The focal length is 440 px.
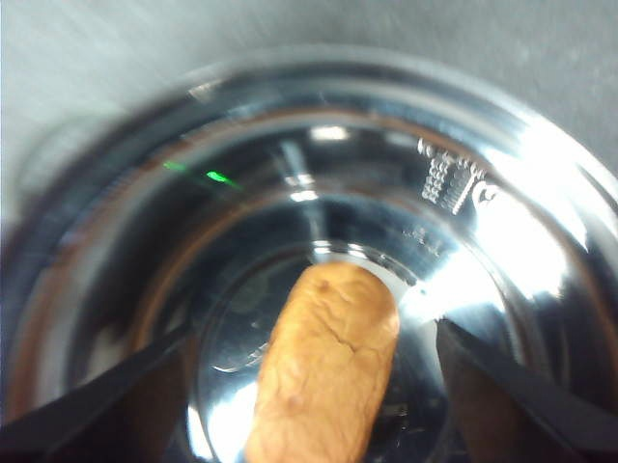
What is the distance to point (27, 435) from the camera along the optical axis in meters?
0.070

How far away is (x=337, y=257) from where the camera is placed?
0.241 meters

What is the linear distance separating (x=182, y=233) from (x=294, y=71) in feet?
0.333

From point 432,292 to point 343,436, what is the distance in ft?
0.306

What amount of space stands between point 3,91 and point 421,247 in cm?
35.4

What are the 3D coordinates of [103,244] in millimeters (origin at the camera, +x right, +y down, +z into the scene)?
(-90, 6, 186)

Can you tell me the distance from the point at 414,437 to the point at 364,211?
0.113 m

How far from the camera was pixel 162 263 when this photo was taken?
0.226 m

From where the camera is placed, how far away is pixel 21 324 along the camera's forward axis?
162 mm

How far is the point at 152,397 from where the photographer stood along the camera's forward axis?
9.6 centimetres

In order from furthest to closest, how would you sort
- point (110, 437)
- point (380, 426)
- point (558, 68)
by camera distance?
point (558, 68)
point (380, 426)
point (110, 437)

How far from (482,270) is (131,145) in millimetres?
162

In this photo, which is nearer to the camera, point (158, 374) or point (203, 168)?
point (158, 374)

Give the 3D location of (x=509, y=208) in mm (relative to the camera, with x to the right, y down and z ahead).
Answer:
(73, -8, 166)

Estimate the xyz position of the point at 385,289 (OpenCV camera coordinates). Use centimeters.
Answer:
(3.0, 2.6, 19.3)

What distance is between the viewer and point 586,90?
0.941 ft

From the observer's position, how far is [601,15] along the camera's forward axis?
30.1 centimetres

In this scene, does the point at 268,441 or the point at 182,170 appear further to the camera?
the point at 182,170

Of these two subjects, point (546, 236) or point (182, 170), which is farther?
point (182, 170)

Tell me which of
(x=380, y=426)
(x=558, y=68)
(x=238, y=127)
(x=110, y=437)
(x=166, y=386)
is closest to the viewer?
(x=110, y=437)

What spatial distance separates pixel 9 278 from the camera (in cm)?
16.0

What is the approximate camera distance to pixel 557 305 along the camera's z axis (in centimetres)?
16.1

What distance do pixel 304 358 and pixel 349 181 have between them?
9.1 cm
